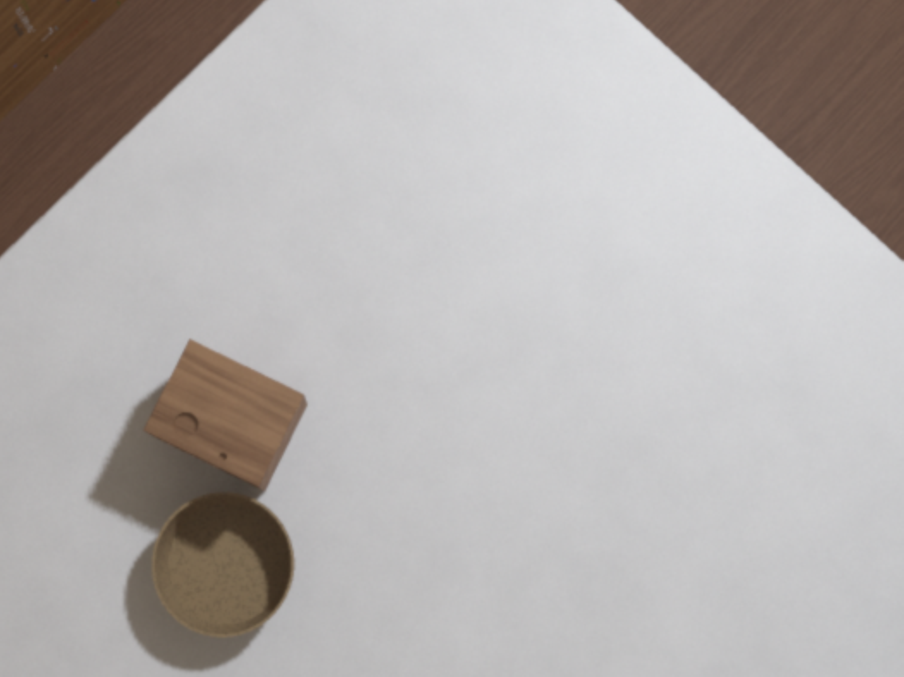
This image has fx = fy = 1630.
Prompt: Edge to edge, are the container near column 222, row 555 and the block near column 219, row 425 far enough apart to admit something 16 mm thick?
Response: Nope.

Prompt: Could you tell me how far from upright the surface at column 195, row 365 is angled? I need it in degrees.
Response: 90

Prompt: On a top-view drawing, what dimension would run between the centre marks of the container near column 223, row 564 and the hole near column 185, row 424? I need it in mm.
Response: 91

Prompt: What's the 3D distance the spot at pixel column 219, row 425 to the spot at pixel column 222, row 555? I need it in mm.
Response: 110

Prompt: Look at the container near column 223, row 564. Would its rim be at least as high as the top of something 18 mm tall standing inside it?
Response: Yep.

